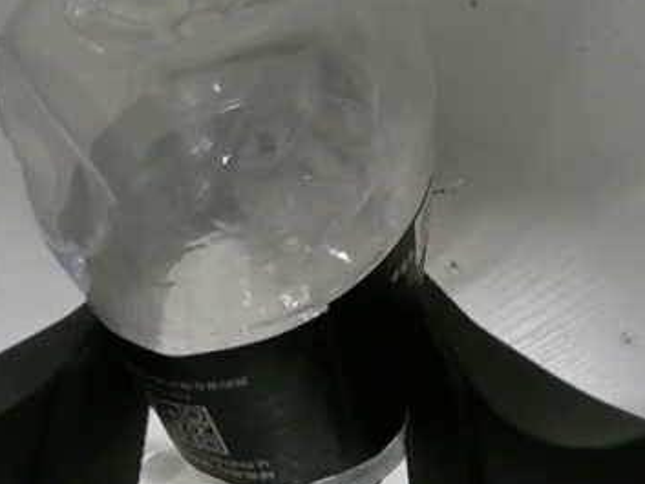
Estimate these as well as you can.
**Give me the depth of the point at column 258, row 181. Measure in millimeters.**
99 millimeters

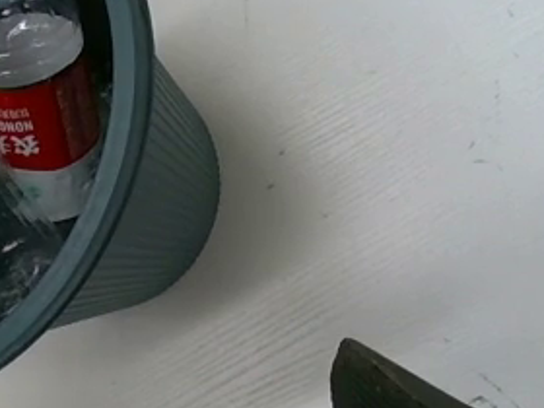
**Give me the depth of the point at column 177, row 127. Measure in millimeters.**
367 millimeters

